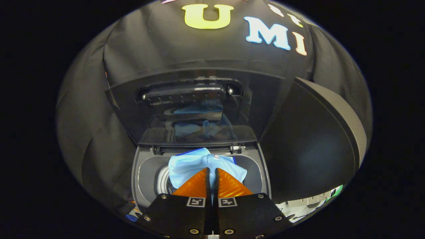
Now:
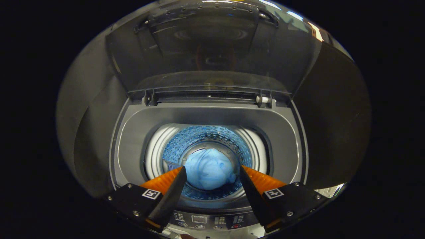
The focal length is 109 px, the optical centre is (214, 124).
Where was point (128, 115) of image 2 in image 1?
[141, 159]
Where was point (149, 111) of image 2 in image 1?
[157, 158]
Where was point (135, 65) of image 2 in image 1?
[142, 125]
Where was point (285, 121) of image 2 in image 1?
[252, 161]
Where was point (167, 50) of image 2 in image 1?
[165, 120]
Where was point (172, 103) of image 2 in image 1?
[173, 153]
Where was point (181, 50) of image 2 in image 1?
[175, 121]
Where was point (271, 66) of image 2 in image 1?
[239, 126]
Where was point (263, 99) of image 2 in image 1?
[235, 147]
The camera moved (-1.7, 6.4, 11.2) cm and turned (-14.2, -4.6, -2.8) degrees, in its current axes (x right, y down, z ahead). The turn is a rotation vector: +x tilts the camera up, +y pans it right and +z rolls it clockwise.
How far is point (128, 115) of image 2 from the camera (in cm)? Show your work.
Same point in image 1: (141, 159)
Lens distortion: too large to triangulate
Estimated depth ≈ 17.5 cm
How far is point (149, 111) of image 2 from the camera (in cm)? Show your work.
Same point in image 1: (157, 158)
Lens distortion: too large to triangulate
Estimated depth ≈ 19.2 cm
